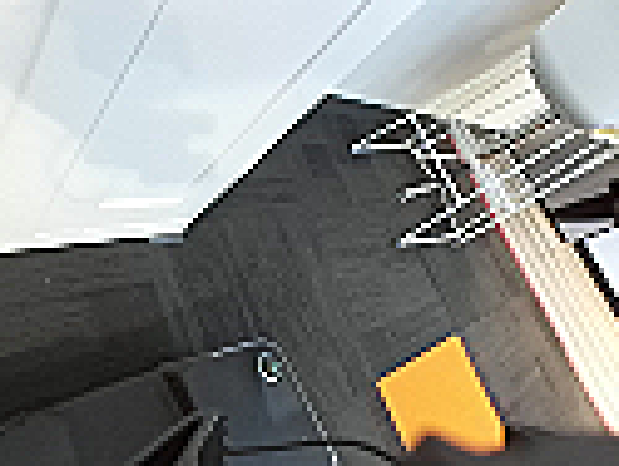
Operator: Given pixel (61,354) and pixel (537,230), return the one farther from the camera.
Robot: pixel (537,230)
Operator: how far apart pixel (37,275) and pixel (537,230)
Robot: roughly 3.39 metres
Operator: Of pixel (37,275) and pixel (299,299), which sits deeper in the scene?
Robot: pixel (299,299)
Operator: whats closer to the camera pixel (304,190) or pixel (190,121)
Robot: pixel (190,121)
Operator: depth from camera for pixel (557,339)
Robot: roughly 2.65 metres
